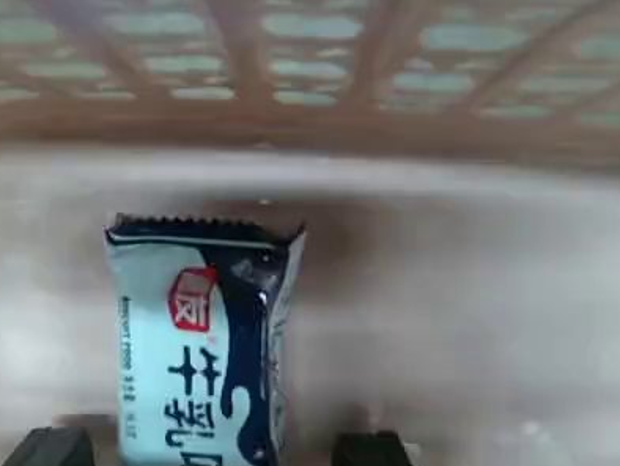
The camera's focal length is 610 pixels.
Query: The spot at pixel column 285, row 383 or the spot at pixel column 161, row 96, farther from camera?
Result: the spot at pixel column 285, row 383
Query: Tell me whether the spot at pixel column 181, row 11 is closer to the camera than the spot at pixel column 416, row 306. Return a boolean.
Result: true
Query: camera to the spot at pixel column 487, row 329 distance pls
Result: 0.163 m
Query: How far away from the viewer does the spot at pixel column 617, row 205 sit?
Result: 0.159 m
